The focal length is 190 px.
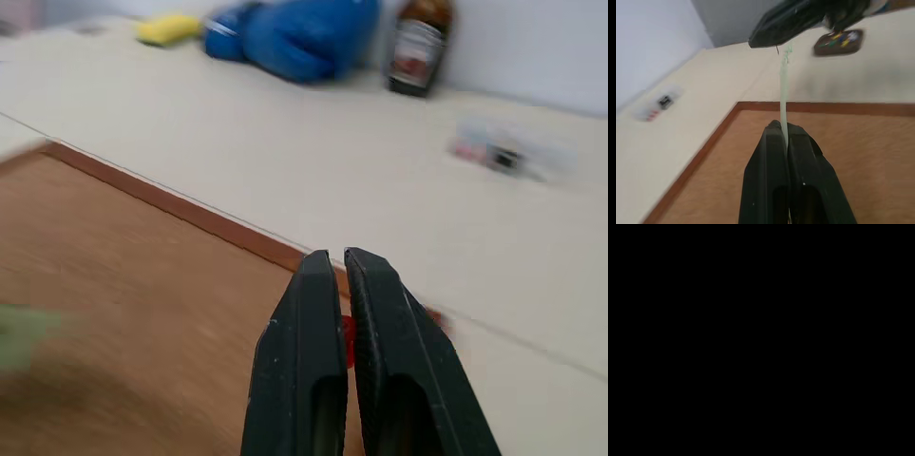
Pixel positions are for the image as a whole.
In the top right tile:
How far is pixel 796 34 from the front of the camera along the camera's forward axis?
0.489 ft

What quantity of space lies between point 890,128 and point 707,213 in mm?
191

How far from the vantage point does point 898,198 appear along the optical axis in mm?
129

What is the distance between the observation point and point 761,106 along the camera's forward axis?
0.28 metres

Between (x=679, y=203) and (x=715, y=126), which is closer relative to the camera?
(x=679, y=203)

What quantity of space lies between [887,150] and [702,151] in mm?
206

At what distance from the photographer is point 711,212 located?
6.71 inches

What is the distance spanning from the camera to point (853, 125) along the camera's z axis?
0.19 meters

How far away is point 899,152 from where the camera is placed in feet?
0.50

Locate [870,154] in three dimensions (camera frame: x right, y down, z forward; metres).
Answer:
(0.093, 0.037, 0.160)

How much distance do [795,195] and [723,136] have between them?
0.21 metres

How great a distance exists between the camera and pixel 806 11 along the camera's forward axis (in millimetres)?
137

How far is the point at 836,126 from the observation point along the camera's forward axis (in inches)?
7.79

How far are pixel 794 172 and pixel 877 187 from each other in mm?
115

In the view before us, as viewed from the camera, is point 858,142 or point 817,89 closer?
point 858,142

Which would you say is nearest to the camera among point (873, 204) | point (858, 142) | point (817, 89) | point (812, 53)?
point (873, 204)

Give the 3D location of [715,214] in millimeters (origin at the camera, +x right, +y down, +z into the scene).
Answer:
(-45, 94, 168)
